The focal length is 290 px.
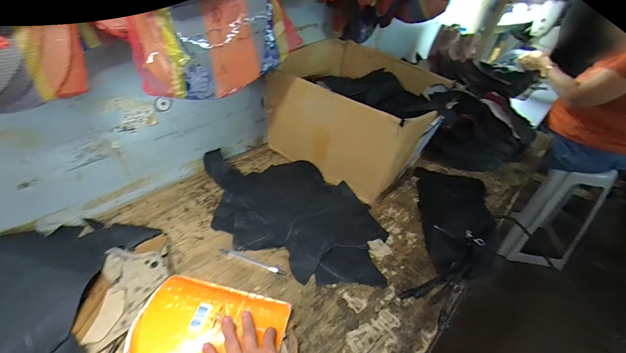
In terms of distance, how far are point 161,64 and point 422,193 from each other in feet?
2.018

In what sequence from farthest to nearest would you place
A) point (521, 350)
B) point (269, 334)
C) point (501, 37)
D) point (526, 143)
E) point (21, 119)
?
point (501, 37) > point (521, 350) > point (526, 143) > point (21, 119) > point (269, 334)

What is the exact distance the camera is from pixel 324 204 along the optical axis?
66.9 cm

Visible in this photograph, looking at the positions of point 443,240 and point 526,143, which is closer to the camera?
point 443,240

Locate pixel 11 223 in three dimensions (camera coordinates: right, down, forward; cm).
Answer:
(-53.4, 8.4, 52.3)

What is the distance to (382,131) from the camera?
0.577 m

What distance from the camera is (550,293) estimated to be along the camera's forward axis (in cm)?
141.2

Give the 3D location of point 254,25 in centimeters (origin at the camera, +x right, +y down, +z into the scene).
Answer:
(-9.9, -25.5, 50.0)

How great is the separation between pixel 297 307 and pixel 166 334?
19.6cm

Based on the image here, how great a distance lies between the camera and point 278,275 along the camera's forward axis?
0.537 metres

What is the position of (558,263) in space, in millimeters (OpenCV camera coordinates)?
(1244, 439, 1496)

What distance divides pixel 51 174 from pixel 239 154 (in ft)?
1.329

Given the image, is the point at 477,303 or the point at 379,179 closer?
the point at 379,179

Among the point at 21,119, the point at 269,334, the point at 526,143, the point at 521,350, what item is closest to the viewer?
the point at 269,334

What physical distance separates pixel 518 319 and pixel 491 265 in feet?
0.783

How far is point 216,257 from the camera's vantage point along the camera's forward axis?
554 mm

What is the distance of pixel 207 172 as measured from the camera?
2.425ft

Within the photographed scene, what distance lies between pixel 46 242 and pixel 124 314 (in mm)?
234

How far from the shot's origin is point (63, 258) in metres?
0.505

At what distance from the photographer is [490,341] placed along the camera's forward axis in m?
1.248

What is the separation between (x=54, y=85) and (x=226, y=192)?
1.188ft

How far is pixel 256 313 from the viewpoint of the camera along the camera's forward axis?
0.444 metres

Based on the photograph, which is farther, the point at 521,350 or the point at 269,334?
the point at 521,350
